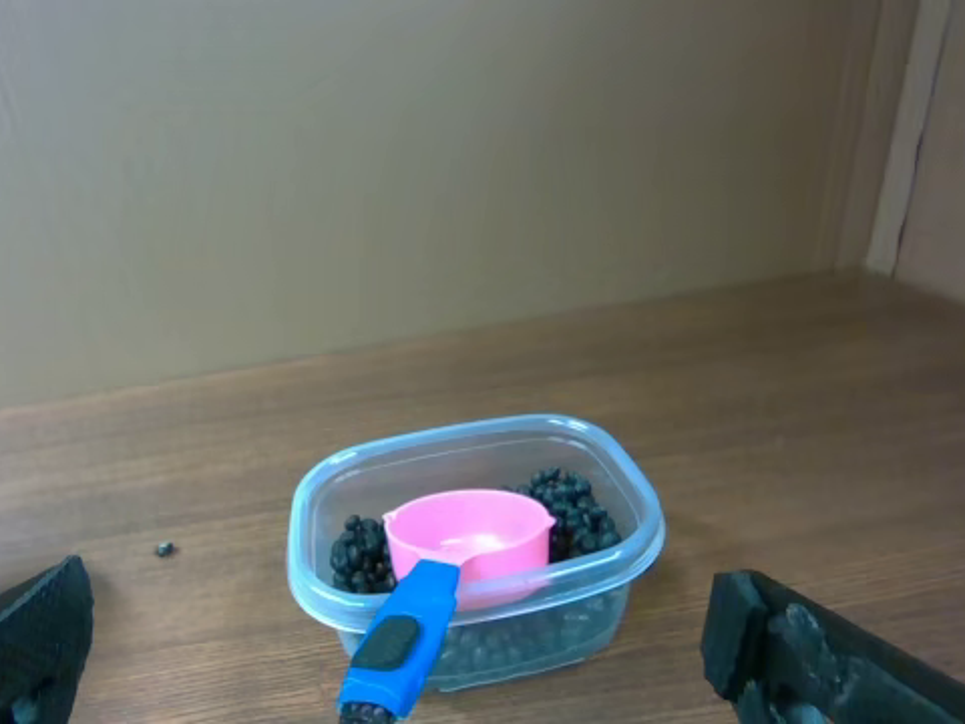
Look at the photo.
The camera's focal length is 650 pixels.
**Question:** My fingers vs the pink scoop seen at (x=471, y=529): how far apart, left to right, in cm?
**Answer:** Right 2.9 cm

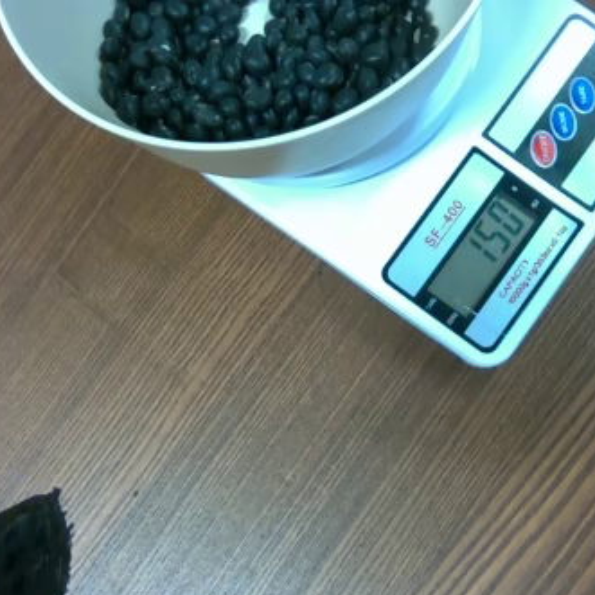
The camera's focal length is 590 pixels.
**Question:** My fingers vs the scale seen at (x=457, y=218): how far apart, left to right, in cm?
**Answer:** Right 4.3 cm

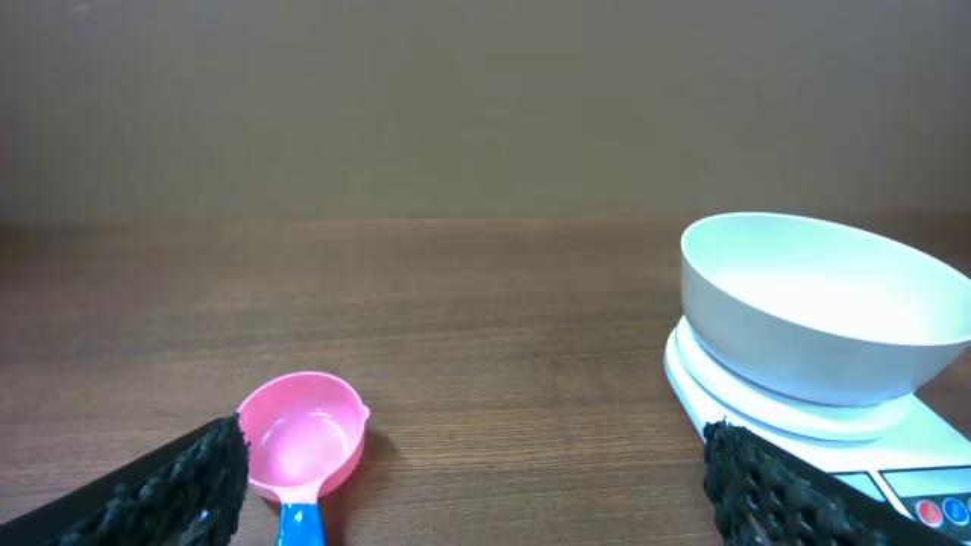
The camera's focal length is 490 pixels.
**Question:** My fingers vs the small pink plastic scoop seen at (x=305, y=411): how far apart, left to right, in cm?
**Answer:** Left 11.2 cm

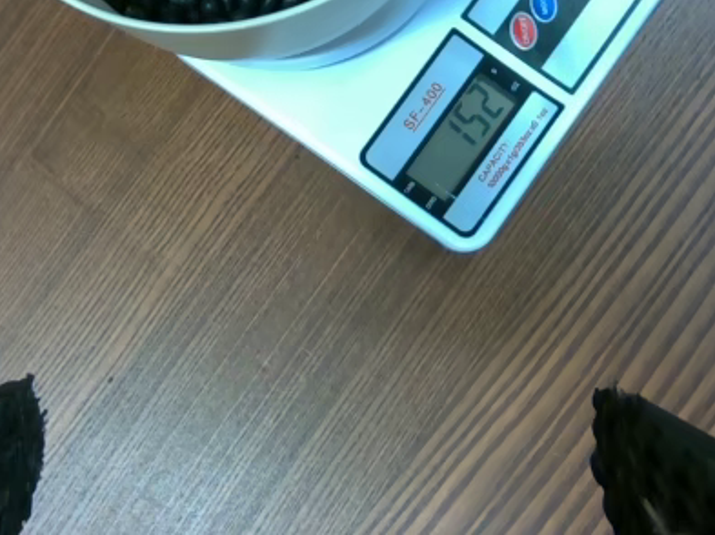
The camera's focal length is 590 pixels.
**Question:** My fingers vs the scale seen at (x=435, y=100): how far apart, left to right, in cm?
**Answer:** Right 4.3 cm

